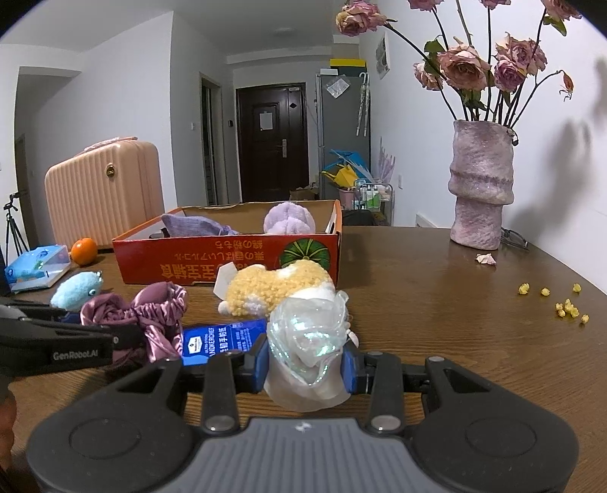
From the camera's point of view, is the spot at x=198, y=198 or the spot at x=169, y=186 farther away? The spot at x=198, y=198.
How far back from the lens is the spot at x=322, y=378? 11.6 centimeters.
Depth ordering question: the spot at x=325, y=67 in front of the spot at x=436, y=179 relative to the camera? No.
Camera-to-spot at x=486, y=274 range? 36.7 centimeters.
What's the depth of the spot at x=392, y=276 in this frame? 37.4 centimeters.
